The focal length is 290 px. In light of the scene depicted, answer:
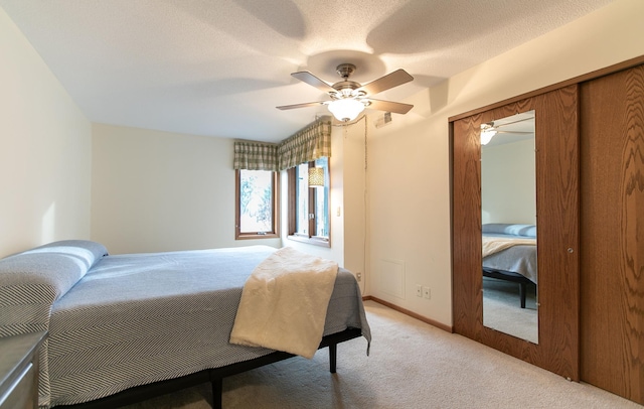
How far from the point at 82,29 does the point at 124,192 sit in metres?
2.62

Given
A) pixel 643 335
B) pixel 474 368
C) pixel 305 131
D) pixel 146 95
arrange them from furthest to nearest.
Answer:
1. pixel 305 131
2. pixel 146 95
3. pixel 474 368
4. pixel 643 335

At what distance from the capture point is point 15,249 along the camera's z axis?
1909mm

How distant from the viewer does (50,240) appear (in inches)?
99.0

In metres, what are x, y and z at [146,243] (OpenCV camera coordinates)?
(-2.49, 0.55, 4.08)

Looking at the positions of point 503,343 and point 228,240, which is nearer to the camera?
point 503,343

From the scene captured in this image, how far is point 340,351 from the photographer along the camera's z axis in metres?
2.28

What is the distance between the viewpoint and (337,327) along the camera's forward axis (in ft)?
5.90

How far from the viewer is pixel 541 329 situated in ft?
6.65

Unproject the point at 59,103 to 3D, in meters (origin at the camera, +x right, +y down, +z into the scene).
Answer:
(-2.39, -0.92, 2.63)

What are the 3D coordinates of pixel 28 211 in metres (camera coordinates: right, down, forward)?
(-2.11, 0.05, 2.08)

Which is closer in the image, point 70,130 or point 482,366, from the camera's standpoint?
point 482,366

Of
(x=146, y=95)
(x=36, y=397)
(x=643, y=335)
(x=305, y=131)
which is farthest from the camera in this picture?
(x=305, y=131)

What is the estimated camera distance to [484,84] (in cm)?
237

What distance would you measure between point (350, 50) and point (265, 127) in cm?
217

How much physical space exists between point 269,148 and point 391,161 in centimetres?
236

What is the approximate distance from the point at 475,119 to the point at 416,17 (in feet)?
3.57

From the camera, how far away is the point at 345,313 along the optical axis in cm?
183

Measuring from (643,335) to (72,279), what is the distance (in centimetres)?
310

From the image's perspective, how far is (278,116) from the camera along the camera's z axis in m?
3.54

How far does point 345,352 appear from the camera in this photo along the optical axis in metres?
2.26

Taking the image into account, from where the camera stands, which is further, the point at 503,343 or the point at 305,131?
the point at 305,131

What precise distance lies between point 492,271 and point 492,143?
3.42 ft
